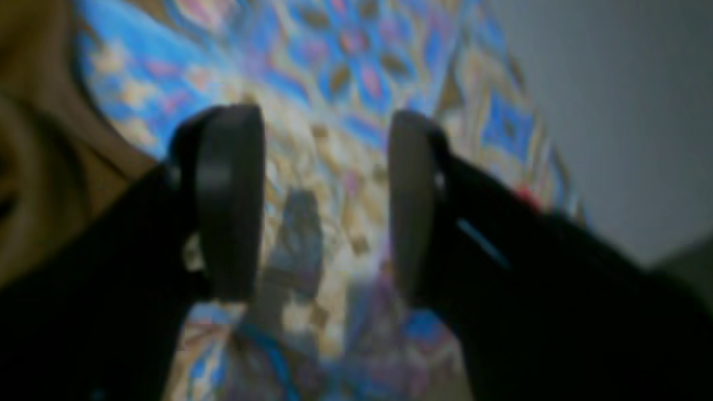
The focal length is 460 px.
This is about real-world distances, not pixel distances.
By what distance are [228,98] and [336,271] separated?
0.08 metres

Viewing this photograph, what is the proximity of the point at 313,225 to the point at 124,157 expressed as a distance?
0.253 feet

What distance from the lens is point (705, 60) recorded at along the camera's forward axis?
0.29 metres

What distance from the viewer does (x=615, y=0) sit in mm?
272

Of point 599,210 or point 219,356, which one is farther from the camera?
point 599,210

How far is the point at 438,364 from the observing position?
0.640ft

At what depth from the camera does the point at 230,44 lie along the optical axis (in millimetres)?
189

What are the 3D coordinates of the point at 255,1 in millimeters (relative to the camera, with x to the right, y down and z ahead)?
(-46, -89, 197)

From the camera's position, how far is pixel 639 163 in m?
0.25

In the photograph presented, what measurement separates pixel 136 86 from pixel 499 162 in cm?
16.5

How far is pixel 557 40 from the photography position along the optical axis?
0.25 metres

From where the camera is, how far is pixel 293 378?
0.17m

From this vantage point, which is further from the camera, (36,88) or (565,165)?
(565,165)

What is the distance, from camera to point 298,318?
18.0 cm

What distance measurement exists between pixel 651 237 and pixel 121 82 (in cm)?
25.9

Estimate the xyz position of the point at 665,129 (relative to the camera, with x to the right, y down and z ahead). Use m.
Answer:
(0.169, -0.040, 0.263)

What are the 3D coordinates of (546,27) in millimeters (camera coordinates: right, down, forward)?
(101, -93, 249)

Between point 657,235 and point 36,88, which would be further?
point 657,235

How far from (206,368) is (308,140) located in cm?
9.7

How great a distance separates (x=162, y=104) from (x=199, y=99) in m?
0.01

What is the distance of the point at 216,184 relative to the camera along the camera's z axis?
0.08m
